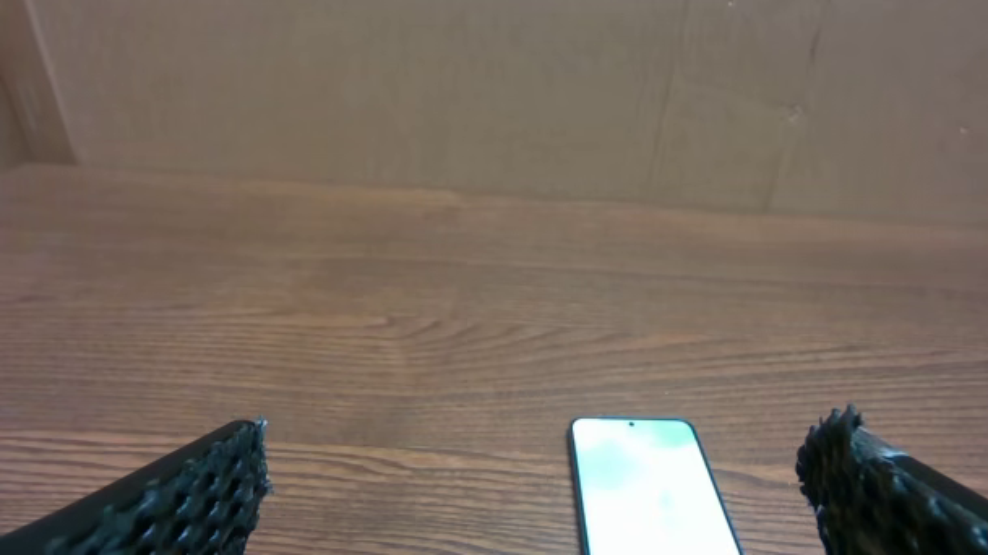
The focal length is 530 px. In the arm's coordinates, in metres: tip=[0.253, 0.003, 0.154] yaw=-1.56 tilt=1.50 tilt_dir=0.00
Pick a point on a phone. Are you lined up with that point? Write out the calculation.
Phone: pixel (651, 507)
Spot straight below the gripper: below the picture
Gap right in the picture ≈ 0.084 m
Gap up in the picture ≈ 0.109 m
Picture right, in the arm's axes = (cos(yaw), sin(yaw)) = (cos(-1.56), sin(-1.56)) = (0.011, -1.000)
Picture up, in the arm's axes = (-sin(yaw), cos(yaw)) = (1.000, 0.011)
Move = gap right * picture right + gap up * picture up = 0.084 * (0.011, -1.000) + 0.109 * (1.000, 0.011) = (0.110, -0.083) m
New position = tip + move = (0.253, 0.003) + (0.110, -0.083) = (0.363, -0.080) m
Distance to move = sqrt(0.110^2 + (-0.083)^2) = 0.138 m
Lined up (within 0.02 m)? 0.138 >= 0.02, so no
